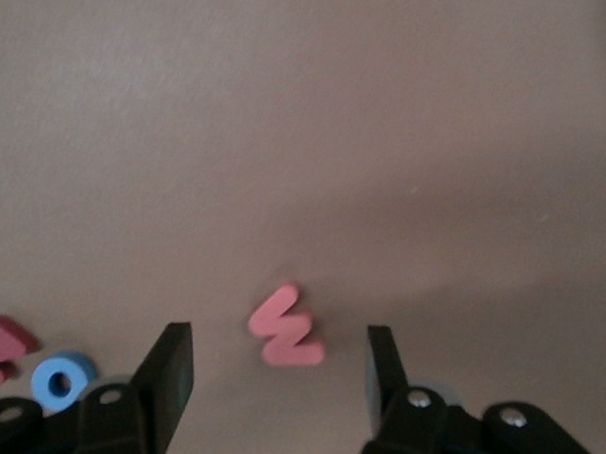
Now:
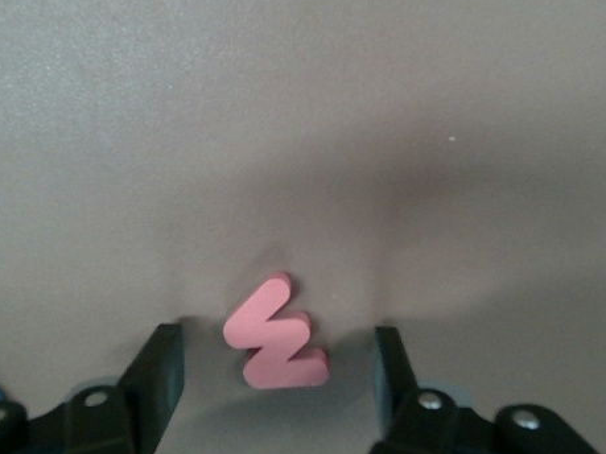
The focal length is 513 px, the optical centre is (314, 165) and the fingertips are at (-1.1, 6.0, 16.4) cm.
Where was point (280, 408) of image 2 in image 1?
[289, 381]
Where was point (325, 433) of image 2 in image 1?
[323, 400]
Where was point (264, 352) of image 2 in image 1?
[277, 339]
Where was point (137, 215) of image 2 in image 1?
[190, 239]
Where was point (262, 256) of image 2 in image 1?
[277, 270]
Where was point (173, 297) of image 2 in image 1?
[214, 298]
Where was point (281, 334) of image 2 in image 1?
[290, 326]
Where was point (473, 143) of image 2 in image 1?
[430, 192]
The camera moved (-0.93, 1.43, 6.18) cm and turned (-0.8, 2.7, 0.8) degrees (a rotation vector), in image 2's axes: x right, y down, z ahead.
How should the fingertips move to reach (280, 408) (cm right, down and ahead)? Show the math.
Same point in image 1: (289, 381)
Lens distortion: small
With the camera's turn undone = (289, 381) rotated by (0.8, -2.7, -0.8) degrees = (268, 374)
Shift in y = 374 - 408 = -34 px
Pixels from centre = 374 - 165 = 209 px
Depth = (focal length * move down - pixels from centre * move ahead) / shift = (513 * 1.43 - 209 * 6.18) / (-34) = (733.59 - 1291.62) / (-34) = -558.03 / (-34) = 16.4 cm
Right of the camera = (x - centre x) * depth / focal length = (280 - 314) * 16.4 / 513 = -1.1 cm
Down from the camera = (y - centre y) * depth / focal length = (408 - 165) * 16.4 / 513 = 7.8 cm
From the fingertips = (right, down, depth) - fingertips = (-1.1, 7.8, 16.4) - (-1.1, 6.0, 16.4) = (0.0, 1.8, 0.0) cm
Between the fingers? no
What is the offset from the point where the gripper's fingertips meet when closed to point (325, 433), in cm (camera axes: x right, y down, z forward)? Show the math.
Same point in image 1: (323, 400)
Lens distortion: small
With the camera's turn undone = (323, 400) rotated by (0.8, -2.7, -0.8) degrees = (302, 391)
Shift in y = 391 - 433 = -42 px
Pixels from centre = 391 - 165 = 226 px
Depth = (focal length * move down - pixels from centre * move ahead) / shift = (513 * 1.43 - 226 * 6.18) / (-42) = (733.59 - 1396.68) / (-42) = -663.09 / (-42) = 15.8 cm
Right of the camera = (x - centre x) * depth / focal length = (325 - 314) * 15.8 / 513 = 0.3 cm
Down from the camera = (y - centre y) * depth / focal length = (433 - 165) * 15.8 / 513 = 8.3 cm
From the fingertips = (right, down, depth) - fingertips = (0.3, 8.3, 15.8) - (-1.1, 6.0, 16.4) = (1.4, 2.3, -0.6) cm
Between the fingers? no
